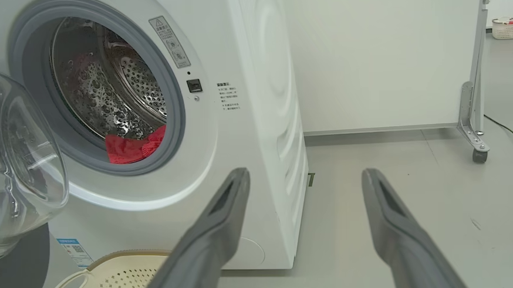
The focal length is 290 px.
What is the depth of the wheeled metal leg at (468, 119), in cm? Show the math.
Real size ≈ 23.8 cm
Endpoints: (461, 91), (479, 162)
Apparent size = √((479 − 461)² + (162 − 91)²) = 73 px
Depth = focal length × real size ÷ apparent size = 290 × 23.8 ÷ 73 = 94.5 cm
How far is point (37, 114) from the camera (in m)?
0.41
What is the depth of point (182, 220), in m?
0.58
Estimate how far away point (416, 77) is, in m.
0.93
